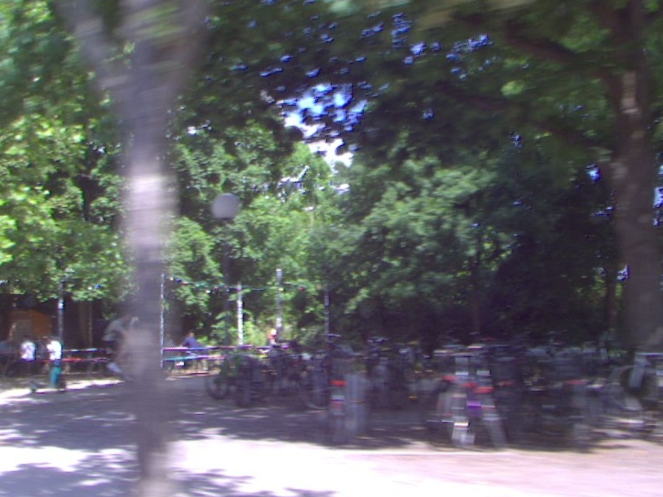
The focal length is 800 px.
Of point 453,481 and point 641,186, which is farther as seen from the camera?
point 641,186

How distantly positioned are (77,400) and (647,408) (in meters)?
10.4

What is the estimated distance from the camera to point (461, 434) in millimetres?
9065

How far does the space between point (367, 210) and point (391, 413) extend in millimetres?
13138

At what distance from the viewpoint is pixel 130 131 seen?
330 cm

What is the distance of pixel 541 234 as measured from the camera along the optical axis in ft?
77.0

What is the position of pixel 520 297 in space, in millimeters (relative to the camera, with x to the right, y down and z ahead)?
(6896, 1755, 29575)

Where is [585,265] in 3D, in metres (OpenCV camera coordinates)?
(7.29, 0.49, 23.51)

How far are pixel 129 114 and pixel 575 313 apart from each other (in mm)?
28337

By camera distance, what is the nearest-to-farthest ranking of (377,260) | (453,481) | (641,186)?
(453,481)
(641,186)
(377,260)

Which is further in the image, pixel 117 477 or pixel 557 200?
pixel 557 200

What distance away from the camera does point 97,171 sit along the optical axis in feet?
90.2

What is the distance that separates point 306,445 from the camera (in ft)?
30.4

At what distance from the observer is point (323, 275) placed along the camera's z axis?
98.2ft

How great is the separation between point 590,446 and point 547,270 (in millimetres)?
18809

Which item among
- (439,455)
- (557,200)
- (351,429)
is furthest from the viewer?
(557,200)

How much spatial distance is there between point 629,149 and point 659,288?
2.00 meters

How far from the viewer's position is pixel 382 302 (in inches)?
985

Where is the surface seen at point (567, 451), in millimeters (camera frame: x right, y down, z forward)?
(2568, 2125, 8649)

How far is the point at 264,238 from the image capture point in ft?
108

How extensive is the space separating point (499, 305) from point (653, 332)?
17.8m

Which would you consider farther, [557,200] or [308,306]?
[308,306]

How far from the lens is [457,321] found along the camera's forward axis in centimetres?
2868
